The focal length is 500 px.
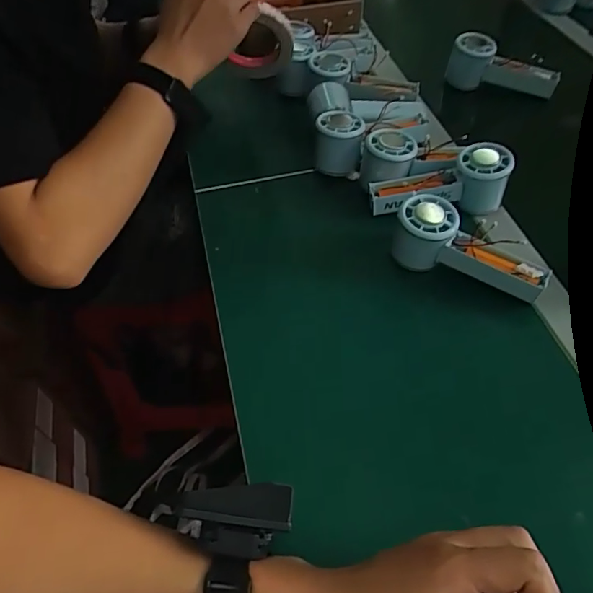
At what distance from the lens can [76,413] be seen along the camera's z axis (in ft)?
3.109

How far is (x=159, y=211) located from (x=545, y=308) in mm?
486

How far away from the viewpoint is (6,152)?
1.811 ft

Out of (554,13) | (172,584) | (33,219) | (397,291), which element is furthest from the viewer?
(554,13)

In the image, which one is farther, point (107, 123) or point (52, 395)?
point (52, 395)

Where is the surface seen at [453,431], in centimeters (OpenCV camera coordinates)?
(18.3, 15.7, 57.7)

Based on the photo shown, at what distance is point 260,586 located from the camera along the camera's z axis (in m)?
0.286

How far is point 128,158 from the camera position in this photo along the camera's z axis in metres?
0.460

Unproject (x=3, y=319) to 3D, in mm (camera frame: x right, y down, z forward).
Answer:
(-465, 36, 786)

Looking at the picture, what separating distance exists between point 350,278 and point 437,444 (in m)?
0.226

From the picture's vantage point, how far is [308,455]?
1.921 ft

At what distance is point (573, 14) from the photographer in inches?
34.77

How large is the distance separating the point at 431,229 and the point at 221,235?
0.799ft

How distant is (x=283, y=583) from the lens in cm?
29.0

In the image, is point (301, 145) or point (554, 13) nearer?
point (301, 145)

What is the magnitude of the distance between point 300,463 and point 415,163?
371 millimetres

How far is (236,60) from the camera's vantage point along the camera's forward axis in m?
0.648

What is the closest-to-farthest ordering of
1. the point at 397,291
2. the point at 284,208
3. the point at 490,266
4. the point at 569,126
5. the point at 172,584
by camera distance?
the point at 172,584 → the point at 490,266 → the point at 397,291 → the point at 284,208 → the point at 569,126

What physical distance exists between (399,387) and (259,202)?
0.900 feet

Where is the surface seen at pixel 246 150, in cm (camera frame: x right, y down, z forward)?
(-8.0, -23.3, 78.8)

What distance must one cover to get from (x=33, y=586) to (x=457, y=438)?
0.447 m

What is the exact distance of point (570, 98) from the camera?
70.2 cm

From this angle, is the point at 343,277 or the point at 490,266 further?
the point at 343,277
